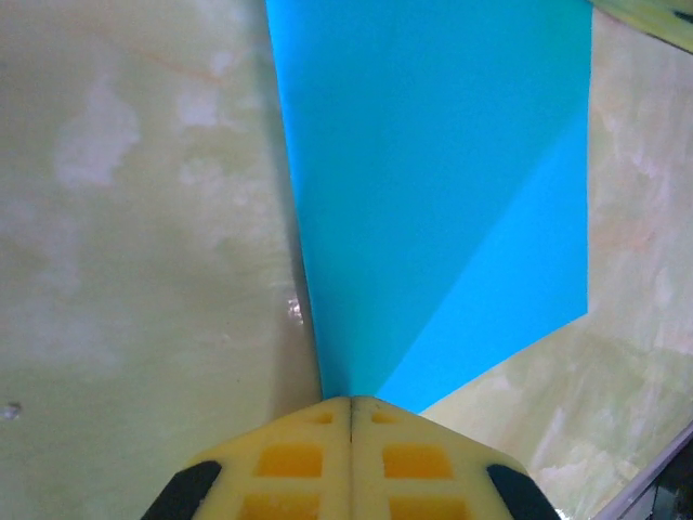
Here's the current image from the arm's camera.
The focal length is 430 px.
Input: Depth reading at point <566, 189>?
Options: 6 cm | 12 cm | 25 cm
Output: 12 cm
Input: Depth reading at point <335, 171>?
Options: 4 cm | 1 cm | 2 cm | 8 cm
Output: 8 cm
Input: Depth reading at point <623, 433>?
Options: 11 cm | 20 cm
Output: 20 cm
